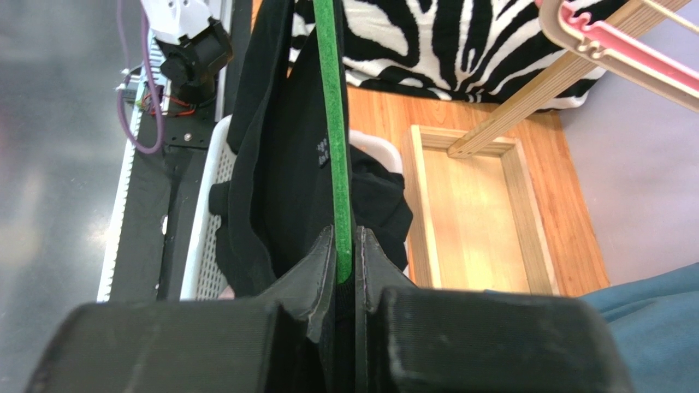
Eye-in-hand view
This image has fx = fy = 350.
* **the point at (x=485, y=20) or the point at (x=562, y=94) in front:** The point at (x=485, y=20)
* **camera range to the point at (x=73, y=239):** 45.2 cm
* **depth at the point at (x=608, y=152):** 70.6 cm
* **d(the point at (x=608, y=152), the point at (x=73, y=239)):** 93.4 cm
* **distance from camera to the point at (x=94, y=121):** 51.3 cm
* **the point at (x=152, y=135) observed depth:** 52.7 cm
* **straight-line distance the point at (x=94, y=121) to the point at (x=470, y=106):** 68.4 cm
